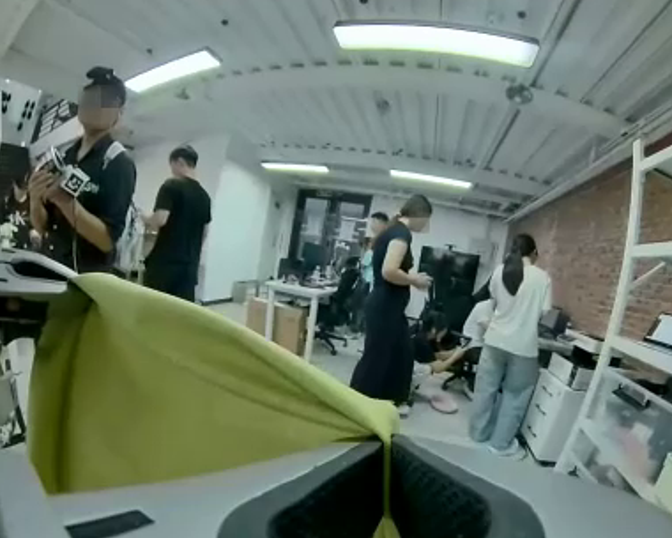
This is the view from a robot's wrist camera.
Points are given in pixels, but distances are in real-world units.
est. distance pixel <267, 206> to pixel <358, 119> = 2.84 m.
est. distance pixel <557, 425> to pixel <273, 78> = 3.82 m.
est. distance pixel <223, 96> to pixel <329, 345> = 3.09 m.
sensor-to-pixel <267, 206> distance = 5.50 m.
